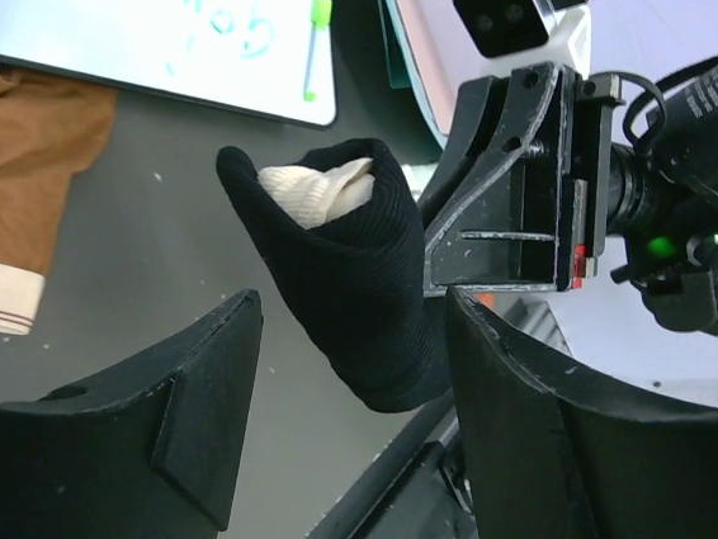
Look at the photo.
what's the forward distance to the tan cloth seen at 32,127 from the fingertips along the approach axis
~169 mm.
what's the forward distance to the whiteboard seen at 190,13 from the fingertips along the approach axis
~295 mm.
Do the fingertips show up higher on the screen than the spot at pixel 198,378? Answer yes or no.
Yes.
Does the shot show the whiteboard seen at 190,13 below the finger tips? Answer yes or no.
No.
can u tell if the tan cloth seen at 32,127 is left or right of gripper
Left.
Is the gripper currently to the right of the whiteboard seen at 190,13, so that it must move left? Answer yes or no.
Yes.
